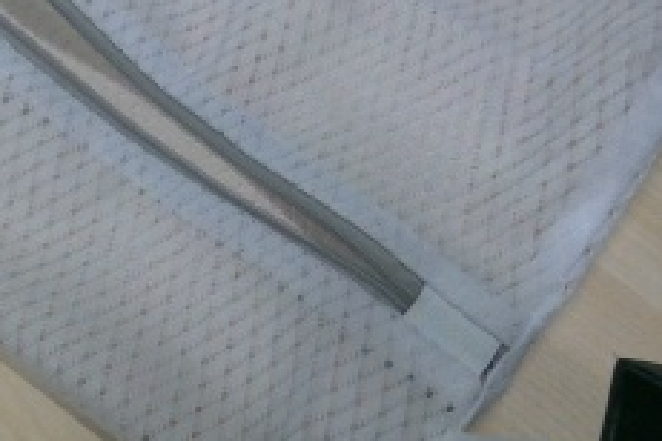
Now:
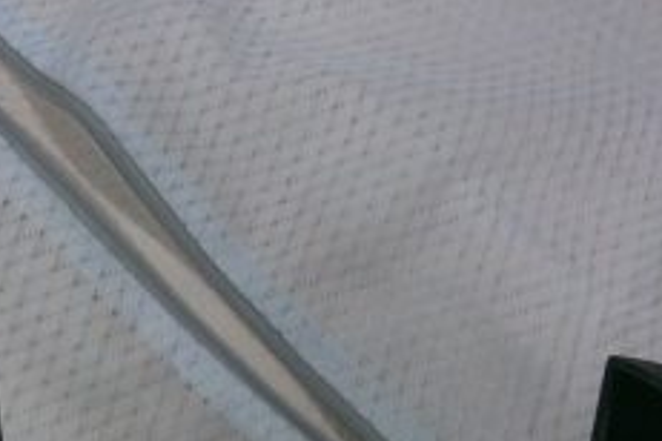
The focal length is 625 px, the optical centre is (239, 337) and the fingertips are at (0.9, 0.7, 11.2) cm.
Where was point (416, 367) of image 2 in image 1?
[354, 145]
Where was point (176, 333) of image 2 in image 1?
[124, 146]
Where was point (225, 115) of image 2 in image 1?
out of view
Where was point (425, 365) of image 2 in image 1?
[363, 142]
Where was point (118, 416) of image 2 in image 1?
[81, 227]
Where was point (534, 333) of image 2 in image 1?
[465, 99]
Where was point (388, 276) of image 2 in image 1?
[319, 68]
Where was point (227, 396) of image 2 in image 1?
[178, 194]
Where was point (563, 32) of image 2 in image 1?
out of view
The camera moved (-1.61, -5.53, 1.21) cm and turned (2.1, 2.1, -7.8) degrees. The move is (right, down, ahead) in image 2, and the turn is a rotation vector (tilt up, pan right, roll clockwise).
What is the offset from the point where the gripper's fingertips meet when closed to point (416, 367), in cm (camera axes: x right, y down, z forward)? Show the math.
In image 1: (354, 145)
Lens distortion: small
Corrected for the turn = (354, 145) rotated by (-2.1, -2.1, 7.8) degrees = (352, 186)
Shift in y = 186 - 367 = -181 px
Pixels from centre = 186 - 337 = -151 px
Depth = (focal length * move down - pixels from centre * move ahead) / shift = (625 * (-5.53) - (-151) * 1.21) / (-181) = (-3456.25 - (-182.71)) / (-181) = -3273.54 / (-181) = 18.1 cm
Right of the camera = (x - centre x) * depth / focal length = (416 - 239) * 18.1 / 625 = 5.1 cm
Down from the camera = (y - centre y) * depth / focal length = (367 - 337) * 18.1 / 625 = 0.9 cm
From the fingertips = (right, down, depth) - fingertips = (5.1, 0.9, 18.1) - (0.9, 0.7, 11.2) = (4.2, 0.2, 6.9) cm
Between the fingers? no
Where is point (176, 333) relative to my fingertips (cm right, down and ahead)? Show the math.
In image 1: (124, 146)
Lens distortion: small
Corrected for the turn = (124, 146) rotated by (-2.1, -2.1, 7.8) degrees = (127, 154)
Shift in y = 154 - 333 = -179 px
Pixels from centre = 154 - 337 = -183 px
Depth = (focal length * move down - pixels from centre * move ahead) / shift = (625 * (-5.53) - (-183) * 1.21) / (-179) = (-3456.25 - (-221.43)) / (-179) = -3234.82 / (-179) = 18.1 cm
Right of the camera = (x - centre x) * depth / focal length = (176 - 239) * 18.1 / 625 = -1.8 cm
Down from the camera = (y - centre y) * depth / focal length = (333 - 337) * 18.1 / 625 = -0.1 cm
From the fingertips = (right, down, depth) - fingertips = (-1.8, -0.1, 18.1) - (0.9, 0.7, 11.2) = (-2.7, -0.8, 6.9) cm
Between the fingers? no
